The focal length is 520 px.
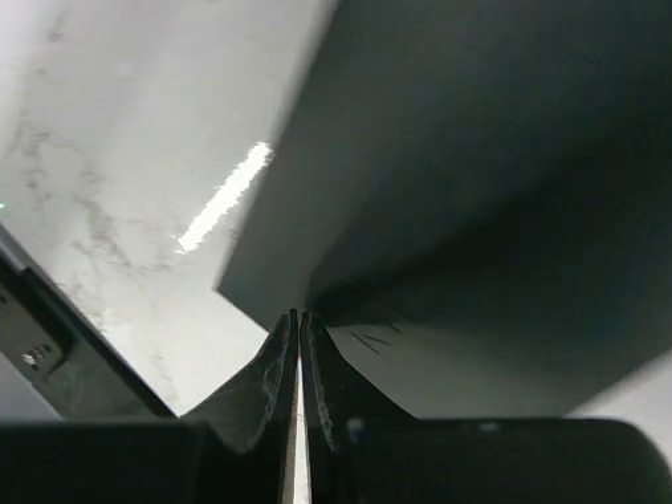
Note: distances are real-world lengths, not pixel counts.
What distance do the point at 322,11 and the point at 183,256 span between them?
4.65 inches

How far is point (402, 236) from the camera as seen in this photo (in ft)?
0.472

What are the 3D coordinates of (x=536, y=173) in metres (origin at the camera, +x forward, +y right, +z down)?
(0.123, 0.046, -0.018)

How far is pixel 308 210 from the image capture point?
154 mm

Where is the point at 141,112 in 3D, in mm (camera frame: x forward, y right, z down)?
(183, -70, -50)

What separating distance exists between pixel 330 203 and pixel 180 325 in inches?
4.92

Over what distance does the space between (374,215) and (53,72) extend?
143 mm

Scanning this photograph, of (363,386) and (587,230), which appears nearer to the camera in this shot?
(363,386)

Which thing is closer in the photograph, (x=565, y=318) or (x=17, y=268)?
(x=565, y=318)

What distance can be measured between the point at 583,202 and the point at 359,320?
7.0 centimetres

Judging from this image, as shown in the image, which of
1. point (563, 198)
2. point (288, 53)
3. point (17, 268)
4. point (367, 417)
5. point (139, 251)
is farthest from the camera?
point (17, 268)

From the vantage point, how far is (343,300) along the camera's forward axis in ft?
0.520

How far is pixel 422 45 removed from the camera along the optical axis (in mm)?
123

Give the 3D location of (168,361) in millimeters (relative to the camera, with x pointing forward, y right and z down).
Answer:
(263, -86, 57)

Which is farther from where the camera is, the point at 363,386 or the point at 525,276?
the point at 525,276

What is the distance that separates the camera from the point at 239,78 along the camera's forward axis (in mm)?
156

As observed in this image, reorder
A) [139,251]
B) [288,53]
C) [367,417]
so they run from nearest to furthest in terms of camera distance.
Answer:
1. [367,417]
2. [288,53]
3. [139,251]

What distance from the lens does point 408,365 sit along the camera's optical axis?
6.20 inches

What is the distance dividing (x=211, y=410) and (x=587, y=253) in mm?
94

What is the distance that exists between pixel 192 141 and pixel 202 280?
0.063 m

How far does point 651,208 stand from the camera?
0.381 ft

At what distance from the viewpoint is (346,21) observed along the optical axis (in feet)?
0.429

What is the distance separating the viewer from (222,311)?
21.9 cm
